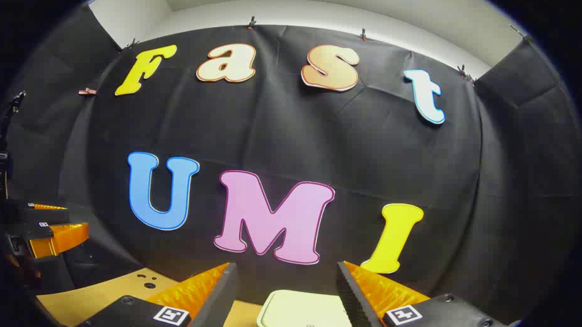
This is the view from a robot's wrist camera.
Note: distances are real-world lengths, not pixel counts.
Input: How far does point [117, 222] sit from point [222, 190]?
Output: 56.8 centimetres.
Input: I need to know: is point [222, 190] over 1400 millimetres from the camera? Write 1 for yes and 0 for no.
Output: 0
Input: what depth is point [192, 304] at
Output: 7.3 centimetres.
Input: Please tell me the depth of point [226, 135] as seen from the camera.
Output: 60.9 centimetres.
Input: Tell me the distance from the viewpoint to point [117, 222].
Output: 59.3 centimetres.
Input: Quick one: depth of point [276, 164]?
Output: 59.8 centimetres.
